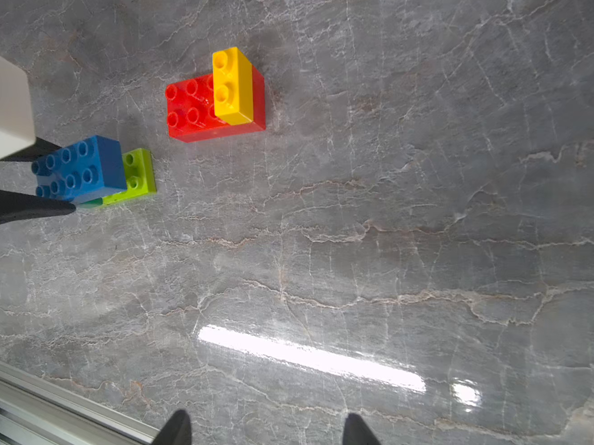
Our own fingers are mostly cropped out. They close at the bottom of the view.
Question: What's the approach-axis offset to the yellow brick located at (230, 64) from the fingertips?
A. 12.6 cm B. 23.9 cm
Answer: A

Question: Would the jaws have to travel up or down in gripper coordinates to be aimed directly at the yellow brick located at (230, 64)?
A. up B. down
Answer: A

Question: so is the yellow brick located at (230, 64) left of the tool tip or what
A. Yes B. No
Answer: A

